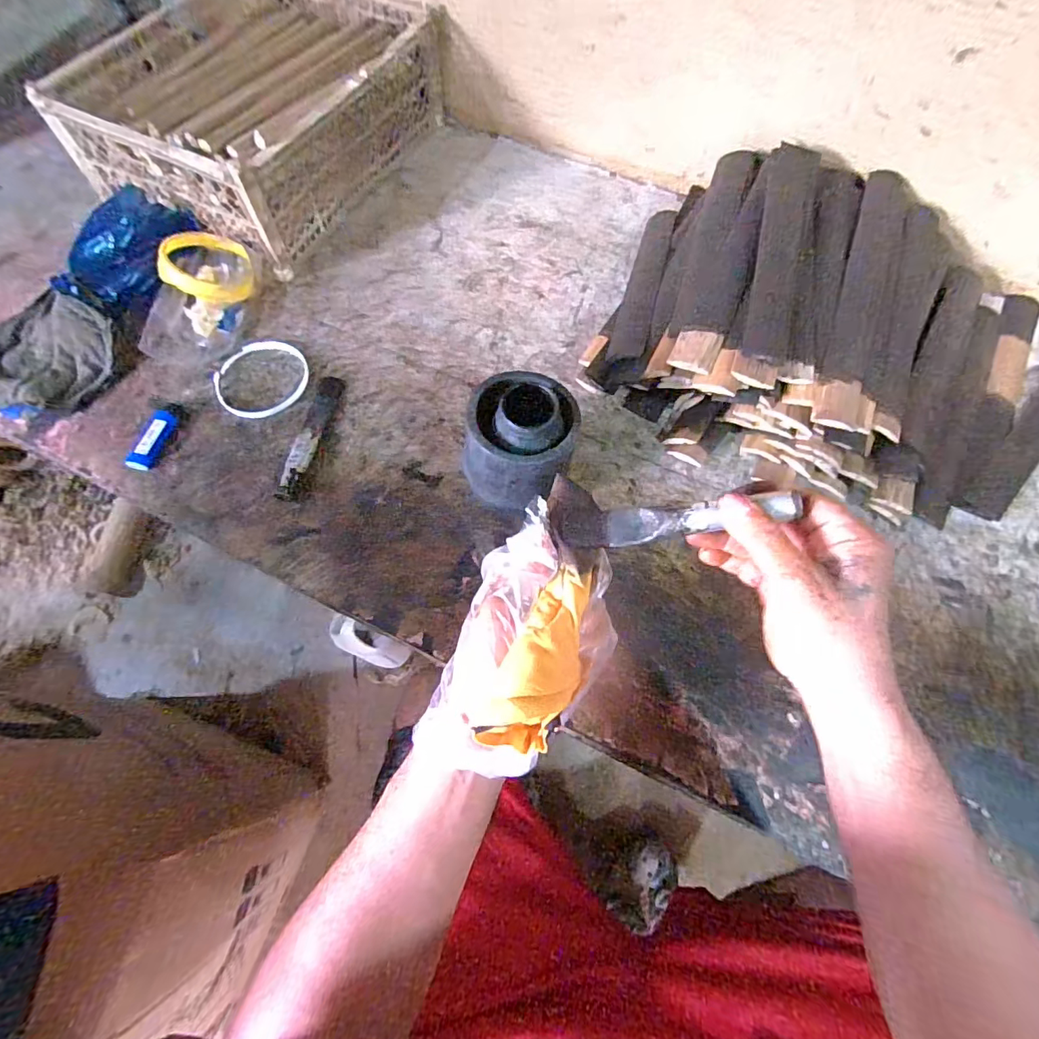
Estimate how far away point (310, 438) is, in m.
0.528
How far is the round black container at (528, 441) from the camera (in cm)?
47.5
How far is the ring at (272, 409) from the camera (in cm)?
57.0
